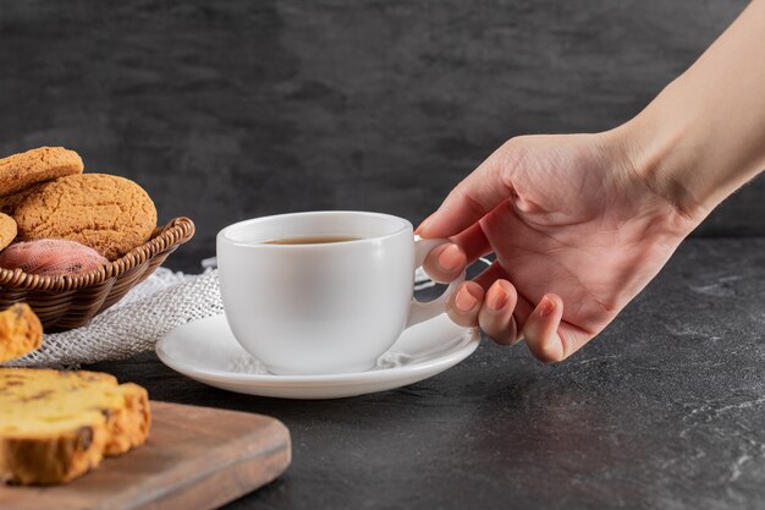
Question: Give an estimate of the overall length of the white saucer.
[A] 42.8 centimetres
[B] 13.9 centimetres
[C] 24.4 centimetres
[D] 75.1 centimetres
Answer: B

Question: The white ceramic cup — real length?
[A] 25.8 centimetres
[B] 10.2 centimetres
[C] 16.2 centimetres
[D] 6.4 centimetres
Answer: B

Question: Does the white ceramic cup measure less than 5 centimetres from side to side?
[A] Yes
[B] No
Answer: B

